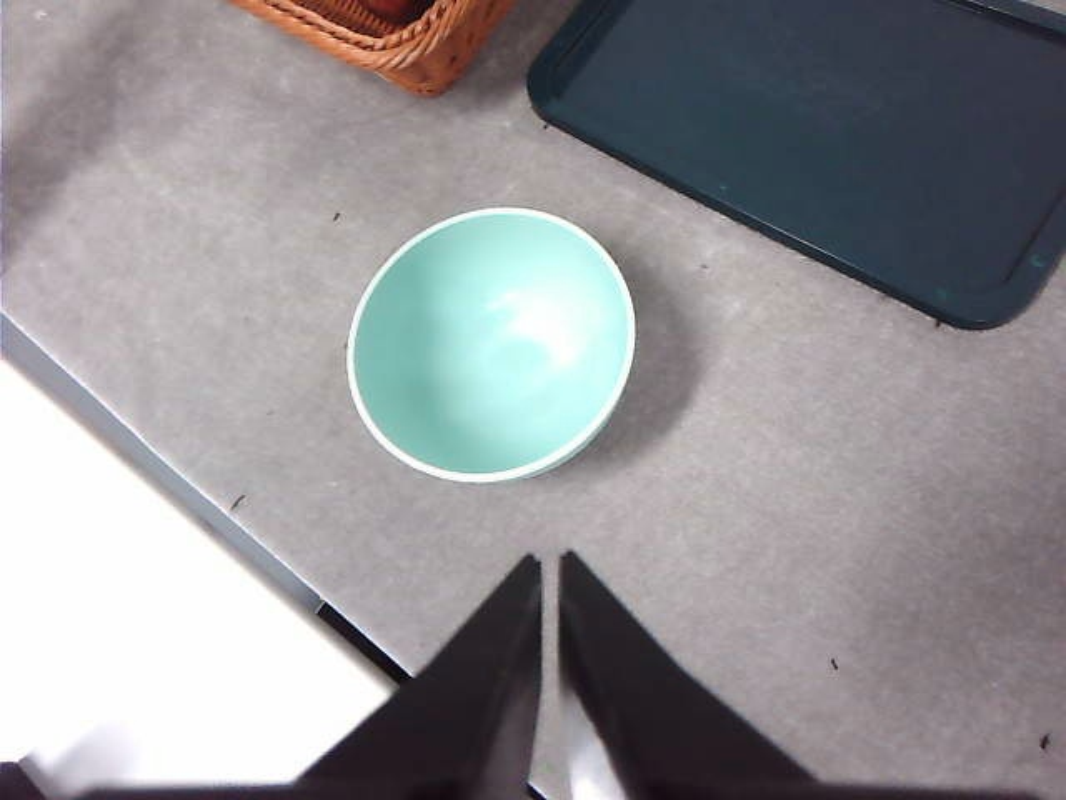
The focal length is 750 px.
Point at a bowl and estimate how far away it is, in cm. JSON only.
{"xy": [492, 342], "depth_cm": 36.2}
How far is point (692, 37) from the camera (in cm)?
39.7
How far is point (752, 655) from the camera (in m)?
0.299
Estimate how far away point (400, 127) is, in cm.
42.1
